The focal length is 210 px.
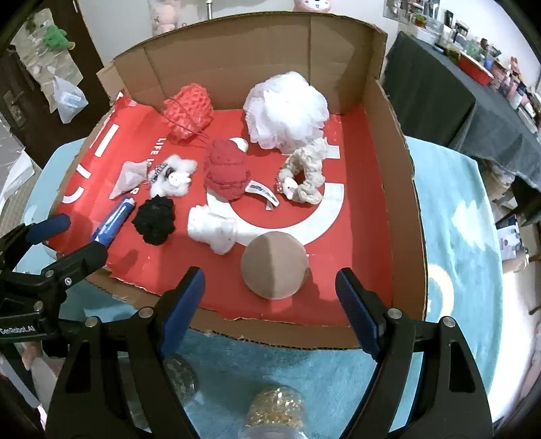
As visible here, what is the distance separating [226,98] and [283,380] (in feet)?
1.064

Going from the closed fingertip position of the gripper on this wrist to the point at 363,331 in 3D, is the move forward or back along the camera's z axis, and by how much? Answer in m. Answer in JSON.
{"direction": "back", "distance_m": 0.058}

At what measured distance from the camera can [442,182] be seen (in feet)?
0.638

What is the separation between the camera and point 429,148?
0.222 meters

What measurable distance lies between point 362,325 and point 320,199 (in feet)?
0.388

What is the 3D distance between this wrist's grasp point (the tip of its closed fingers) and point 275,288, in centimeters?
2.9

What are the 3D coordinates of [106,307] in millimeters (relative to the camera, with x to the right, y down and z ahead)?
(-175, 99, 158)

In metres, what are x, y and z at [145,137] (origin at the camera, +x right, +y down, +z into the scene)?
(-0.184, -0.116, 0.257)

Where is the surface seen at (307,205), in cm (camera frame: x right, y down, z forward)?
(3.6, -1.0, 19.0)

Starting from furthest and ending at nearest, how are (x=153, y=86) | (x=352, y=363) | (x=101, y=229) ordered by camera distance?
(x=153, y=86) → (x=101, y=229) → (x=352, y=363)

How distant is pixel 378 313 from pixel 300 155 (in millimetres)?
140

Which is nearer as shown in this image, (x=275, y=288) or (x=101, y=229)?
(x=275, y=288)

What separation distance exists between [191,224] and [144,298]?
75mm

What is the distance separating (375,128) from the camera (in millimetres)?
178

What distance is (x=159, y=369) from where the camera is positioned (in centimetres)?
4.3

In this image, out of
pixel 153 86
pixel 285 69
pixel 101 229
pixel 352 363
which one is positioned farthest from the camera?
pixel 153 86

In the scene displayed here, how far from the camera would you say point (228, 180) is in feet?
0.579

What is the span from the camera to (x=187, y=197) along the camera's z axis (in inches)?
8.00

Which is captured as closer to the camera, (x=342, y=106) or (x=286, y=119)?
(x=286, y=119)

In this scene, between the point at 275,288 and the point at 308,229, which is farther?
the point at 308,229

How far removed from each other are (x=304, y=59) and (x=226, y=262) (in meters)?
0.230

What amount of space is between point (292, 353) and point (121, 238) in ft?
0.674

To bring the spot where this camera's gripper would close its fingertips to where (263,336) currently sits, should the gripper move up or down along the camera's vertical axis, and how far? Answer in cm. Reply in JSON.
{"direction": "down", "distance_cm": 3.8}

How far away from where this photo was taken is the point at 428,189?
192 millimetres

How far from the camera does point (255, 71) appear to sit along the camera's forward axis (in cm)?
21.0

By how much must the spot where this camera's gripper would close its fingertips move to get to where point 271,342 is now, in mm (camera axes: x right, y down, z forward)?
(0, 38, -23)

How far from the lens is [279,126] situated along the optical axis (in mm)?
185
